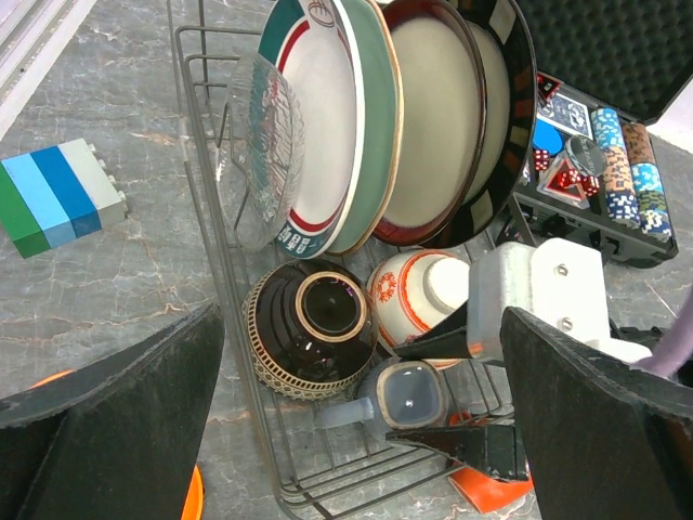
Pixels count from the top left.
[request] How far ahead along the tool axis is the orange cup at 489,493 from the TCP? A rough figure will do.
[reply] 1 cm.
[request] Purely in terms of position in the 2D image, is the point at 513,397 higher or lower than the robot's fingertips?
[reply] In the 2D image, the point at 513,397 appears lower than the robot's fingertips.
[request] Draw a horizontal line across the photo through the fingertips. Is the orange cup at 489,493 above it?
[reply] No.
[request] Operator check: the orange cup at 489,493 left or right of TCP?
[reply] Easy: right.
